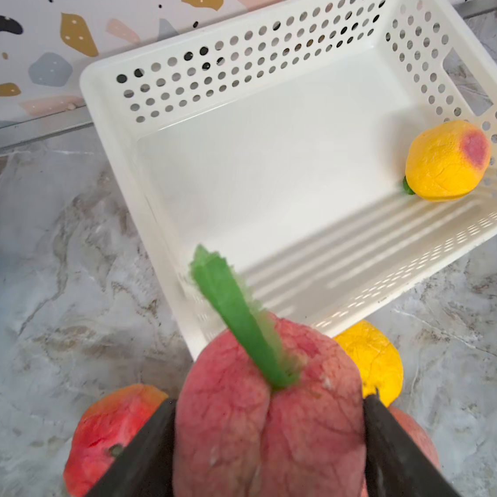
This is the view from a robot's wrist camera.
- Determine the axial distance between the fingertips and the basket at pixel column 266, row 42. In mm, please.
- Looks like 265mm.
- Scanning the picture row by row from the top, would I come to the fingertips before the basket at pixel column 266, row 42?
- No.
